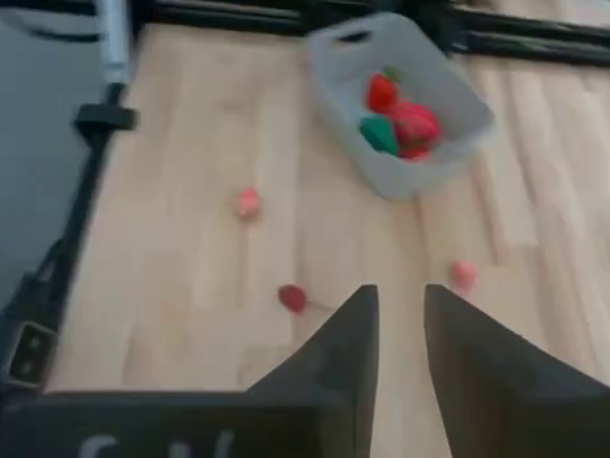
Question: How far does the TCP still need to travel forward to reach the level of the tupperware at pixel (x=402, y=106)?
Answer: Around 403mm to go.

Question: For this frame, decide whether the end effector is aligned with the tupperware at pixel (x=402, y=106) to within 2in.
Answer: yes

